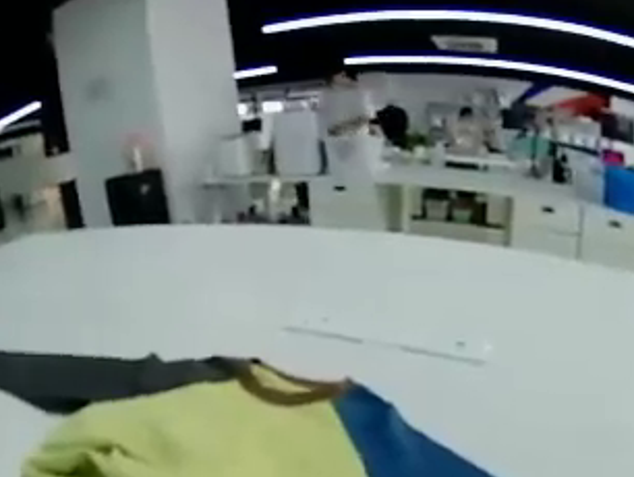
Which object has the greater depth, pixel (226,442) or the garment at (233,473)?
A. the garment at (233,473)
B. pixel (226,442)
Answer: B
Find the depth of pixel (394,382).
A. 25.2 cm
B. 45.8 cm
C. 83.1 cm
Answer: B
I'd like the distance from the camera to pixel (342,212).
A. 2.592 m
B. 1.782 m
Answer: A
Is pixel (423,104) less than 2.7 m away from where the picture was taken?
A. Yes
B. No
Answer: B
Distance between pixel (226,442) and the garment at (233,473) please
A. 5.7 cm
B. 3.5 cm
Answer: A
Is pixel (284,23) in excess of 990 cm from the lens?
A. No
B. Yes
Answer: A
